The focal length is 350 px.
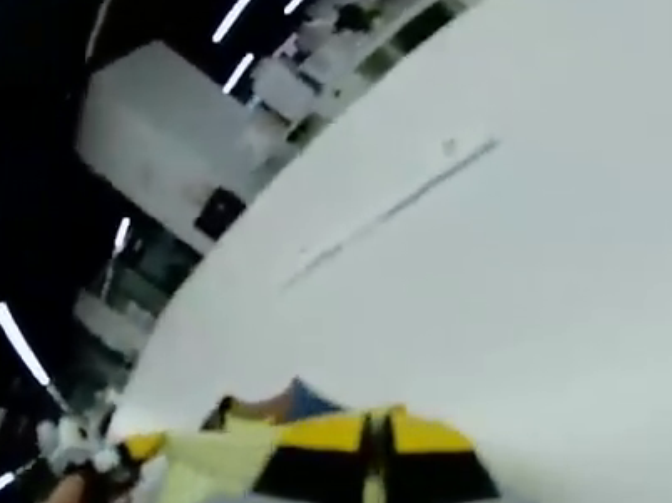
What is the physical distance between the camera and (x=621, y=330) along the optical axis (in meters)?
0.098

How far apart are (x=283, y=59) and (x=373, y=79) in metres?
0.638

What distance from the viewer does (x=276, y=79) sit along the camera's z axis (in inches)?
84.83

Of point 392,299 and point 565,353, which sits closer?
point 565,353

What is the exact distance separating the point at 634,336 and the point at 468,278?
0.102m

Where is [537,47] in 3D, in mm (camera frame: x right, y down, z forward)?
(204, -214, 275)

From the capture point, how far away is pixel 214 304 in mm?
694

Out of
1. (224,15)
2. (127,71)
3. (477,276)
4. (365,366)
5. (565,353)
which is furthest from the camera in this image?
(224,15)

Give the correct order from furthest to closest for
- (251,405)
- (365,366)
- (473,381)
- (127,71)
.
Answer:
1. (127,71)
2. (251,405)
3. (365,366)
4. (473,381)

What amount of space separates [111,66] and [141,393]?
284.7 cm

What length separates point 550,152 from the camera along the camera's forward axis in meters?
0.185

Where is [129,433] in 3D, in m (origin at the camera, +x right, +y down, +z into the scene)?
(-0.575, 0.492, 0.743)

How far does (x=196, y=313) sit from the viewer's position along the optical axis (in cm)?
80.8

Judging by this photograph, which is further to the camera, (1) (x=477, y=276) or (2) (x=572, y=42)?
(2) (x=572, y=42)

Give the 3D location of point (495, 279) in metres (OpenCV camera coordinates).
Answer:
(0.083, 0.015, 0.169)

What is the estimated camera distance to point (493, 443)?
0.115 metres

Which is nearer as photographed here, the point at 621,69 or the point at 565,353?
the point at 565,353

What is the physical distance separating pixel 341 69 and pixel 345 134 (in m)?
1.686

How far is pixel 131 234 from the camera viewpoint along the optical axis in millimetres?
4962

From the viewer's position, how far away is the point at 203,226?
2688 mm

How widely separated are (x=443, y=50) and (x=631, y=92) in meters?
0.474

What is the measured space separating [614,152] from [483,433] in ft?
0.523

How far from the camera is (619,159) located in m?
0.136
